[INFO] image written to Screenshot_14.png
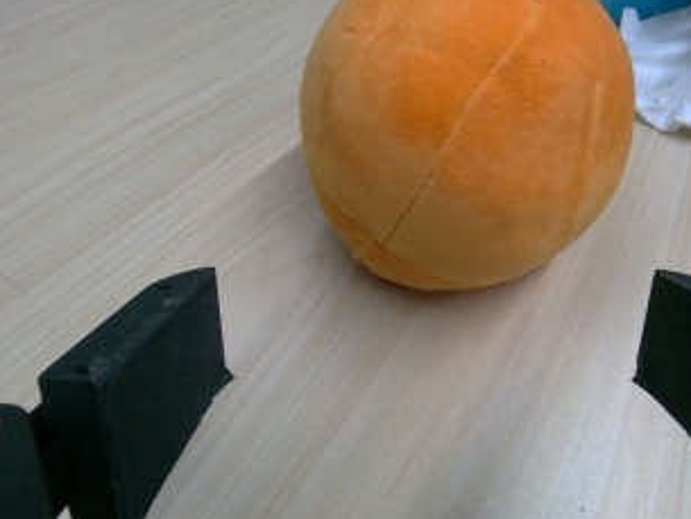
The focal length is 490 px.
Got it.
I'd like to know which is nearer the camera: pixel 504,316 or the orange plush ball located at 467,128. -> The orange plush ball located at 467,128
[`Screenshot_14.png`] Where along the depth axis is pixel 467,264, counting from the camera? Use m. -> 0.161 m
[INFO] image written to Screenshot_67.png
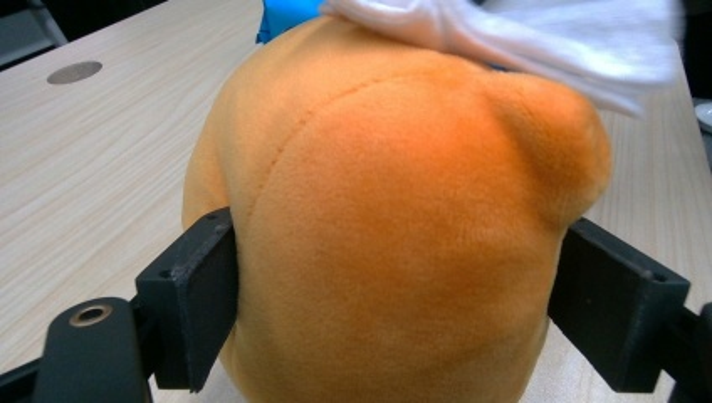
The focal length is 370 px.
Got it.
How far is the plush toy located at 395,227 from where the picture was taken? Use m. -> 0.059 m
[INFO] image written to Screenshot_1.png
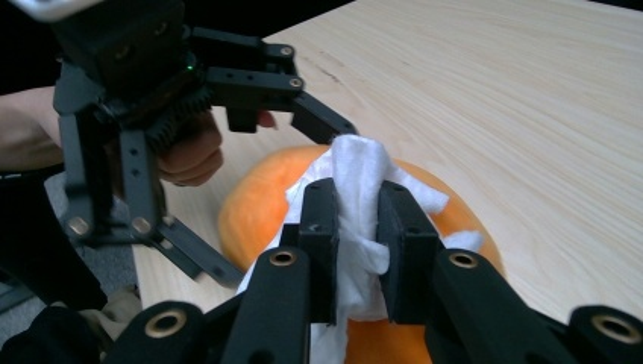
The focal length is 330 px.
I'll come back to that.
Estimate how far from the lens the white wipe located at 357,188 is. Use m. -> 0.104 m
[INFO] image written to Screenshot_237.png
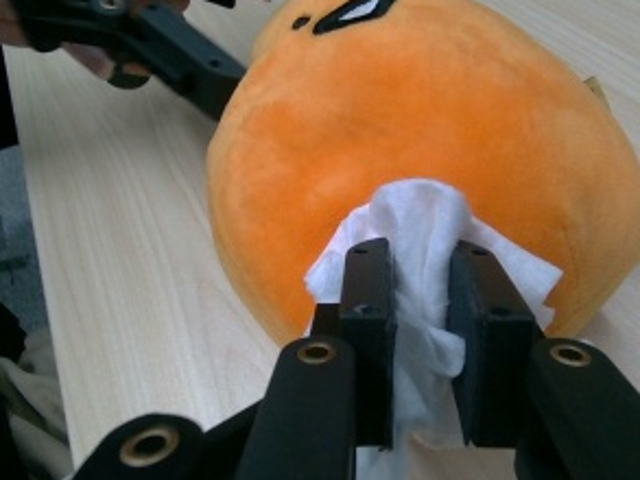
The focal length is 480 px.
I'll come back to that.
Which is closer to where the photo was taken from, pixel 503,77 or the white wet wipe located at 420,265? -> The white wet wipe located at 420,265
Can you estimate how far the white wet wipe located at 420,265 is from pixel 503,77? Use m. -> 0.063 m
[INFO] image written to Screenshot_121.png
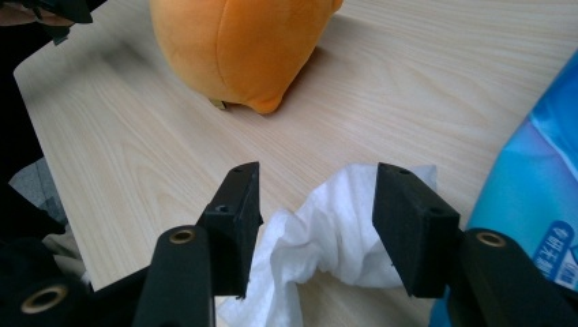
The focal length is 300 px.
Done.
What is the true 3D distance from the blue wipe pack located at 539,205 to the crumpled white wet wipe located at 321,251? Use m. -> 0.077 m
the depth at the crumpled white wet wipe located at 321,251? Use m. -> 0.125 m
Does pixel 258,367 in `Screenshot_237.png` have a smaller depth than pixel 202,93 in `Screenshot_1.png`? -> No
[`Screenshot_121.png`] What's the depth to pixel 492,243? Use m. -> 0.065 m
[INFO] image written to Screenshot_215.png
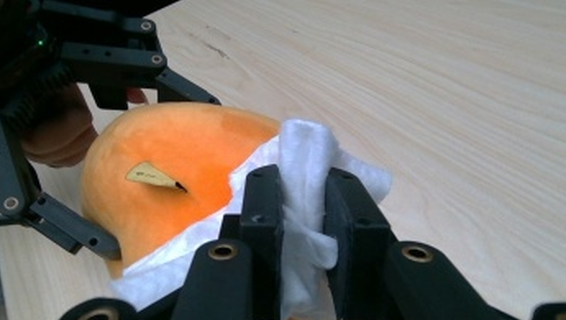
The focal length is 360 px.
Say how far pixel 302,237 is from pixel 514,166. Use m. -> 0.212 m
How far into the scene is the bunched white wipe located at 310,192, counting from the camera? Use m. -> 0.099 m
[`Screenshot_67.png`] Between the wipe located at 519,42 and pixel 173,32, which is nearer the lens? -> The wipe located at 519,42
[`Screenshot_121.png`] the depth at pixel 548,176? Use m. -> 0.097 m
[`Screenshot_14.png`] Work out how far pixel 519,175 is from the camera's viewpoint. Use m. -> 0.142 m
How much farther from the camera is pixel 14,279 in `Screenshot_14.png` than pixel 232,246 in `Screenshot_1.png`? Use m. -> 0.068 m
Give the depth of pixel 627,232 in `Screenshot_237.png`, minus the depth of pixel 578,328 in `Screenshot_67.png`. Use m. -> 0.046 m
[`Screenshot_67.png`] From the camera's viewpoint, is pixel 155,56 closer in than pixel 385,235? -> No
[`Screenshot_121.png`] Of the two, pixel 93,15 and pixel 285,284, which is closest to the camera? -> Pixel 285,284
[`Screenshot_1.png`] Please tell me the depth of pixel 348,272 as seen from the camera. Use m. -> 0.086 m
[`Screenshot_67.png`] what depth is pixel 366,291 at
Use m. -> 0.063 m
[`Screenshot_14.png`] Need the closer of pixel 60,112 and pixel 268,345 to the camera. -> Pixel 268,345
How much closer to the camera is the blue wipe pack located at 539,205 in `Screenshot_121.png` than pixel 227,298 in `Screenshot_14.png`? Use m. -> 0.102 m
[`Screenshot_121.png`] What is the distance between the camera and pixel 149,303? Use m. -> 0.049 m
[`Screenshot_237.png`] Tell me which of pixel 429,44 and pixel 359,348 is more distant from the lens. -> Pixel 429,44
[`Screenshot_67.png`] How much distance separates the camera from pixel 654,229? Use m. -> 0.181 m
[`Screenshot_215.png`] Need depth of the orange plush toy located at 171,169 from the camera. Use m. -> 0.121 m
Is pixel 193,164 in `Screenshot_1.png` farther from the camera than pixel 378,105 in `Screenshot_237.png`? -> Yes
